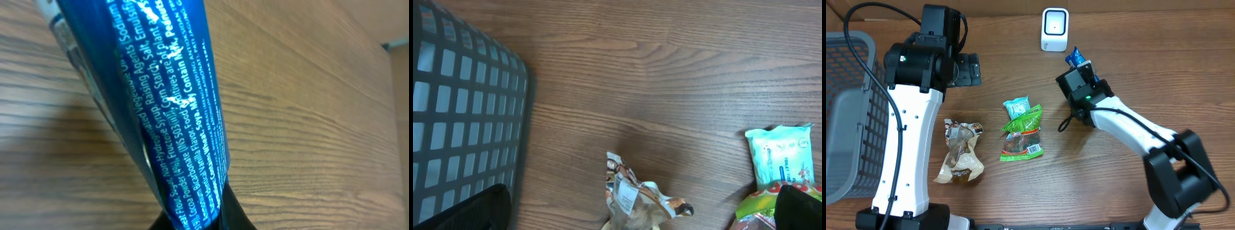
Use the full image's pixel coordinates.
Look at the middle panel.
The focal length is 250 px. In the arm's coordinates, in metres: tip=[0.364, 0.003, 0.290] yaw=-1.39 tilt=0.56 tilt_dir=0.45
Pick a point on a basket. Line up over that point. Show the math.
Basket: pixel (443, 110)
Where the gripper would land: (669, 149)
Gap right in the image ~ -0.208 m
Gap up in the image ~ 0.044 m
Image right, in the arm's axes = (cos(yaw), sin(yaw)) = (cos(-1.39), sin(-1.39)) = (0.180, -0.984)
Image up, in the arm's axes = (-sin(yaw), cos(yaw)) = (0.984, 0.180)
Move = gap right * image right + gap up * image up = -0.208 * (0.180, -0.984) + 0.044 * (0.984, 0.180) = (0.006, 0.213) m
Target = tip + move = (0.364, 0.003) + (0.006, 0.213) = (0.370, 0.216) m
Length of the move = sqrt(0.006**2 + 0.213**2) = 0.213 m
Lined up before the move (within 0.02 m)? 0.213 >= 0.02, so no
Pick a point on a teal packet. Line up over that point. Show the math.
Teal packet: pixel (781, 152)
Where the gripper would land: (669, 149)
Gap right in the image ~ 0.146 m
Gap up in the image ~ 0.002 m
Image right, in the arm's axes = (cos(yaw), sin(yaw)) = (cos(-1.39), sin(-1.39)) = (0.180, -0.984)
Image up, in the arm's axes = (-sin(yaw), cos(yaw)) = (0.984, 0.180)
Move = gap right * image right + gap up * image up = 0.146 * (0.180, -0.984) + 0.002 * (0.984, 0.180) = (0.028, -0.143) m
Target = tip + move = (0.364, 0.003) + (0.028, -0.143) = (0.392, -0.140) m
Length of the move = sqrt(0.028**2 + (-0.143)**2) = 0.146 m
Lined up before the move (within 0.02 m)? 0.146 >= 0.02, so no
